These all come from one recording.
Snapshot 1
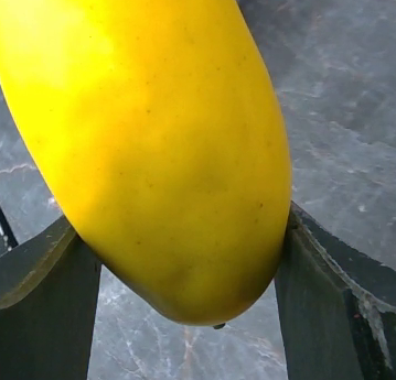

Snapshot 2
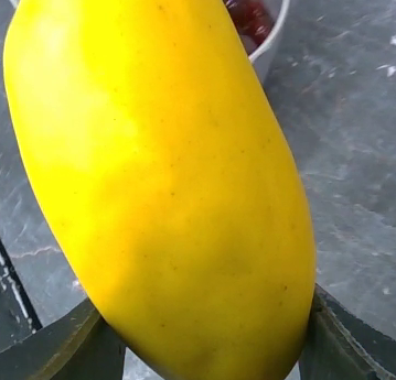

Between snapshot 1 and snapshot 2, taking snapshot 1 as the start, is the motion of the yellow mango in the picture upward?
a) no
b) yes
a)
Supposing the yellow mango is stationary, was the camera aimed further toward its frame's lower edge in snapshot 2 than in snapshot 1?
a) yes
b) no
b)
